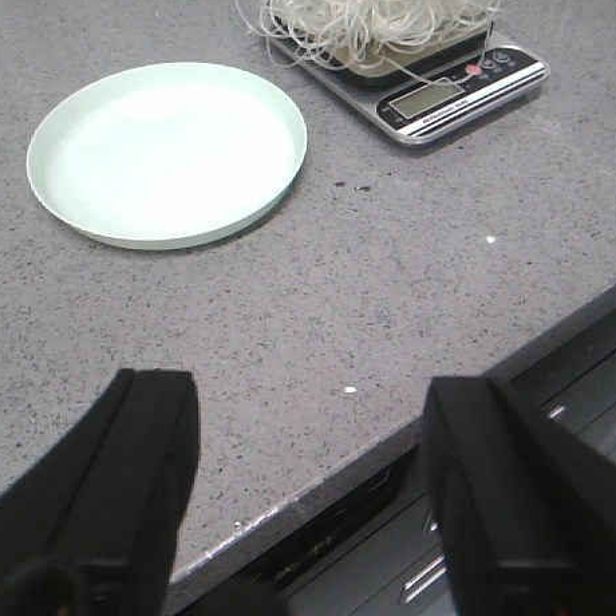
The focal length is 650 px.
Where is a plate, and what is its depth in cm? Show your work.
Position in the image: (164, 157)
Endpoints: (27, 156), (303, 156)
Size in the image = 303 - 27 = 276 px
Real size ≈ 18.0 cm
Depth = focal length × real size / size in the image = 650 × 18.0 / 276 = 42.4 cm
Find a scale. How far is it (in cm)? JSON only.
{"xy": [485, 70], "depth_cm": 49.0}
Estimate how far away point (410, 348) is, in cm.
35.6
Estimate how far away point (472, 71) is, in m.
0.489
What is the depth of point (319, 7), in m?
0.484
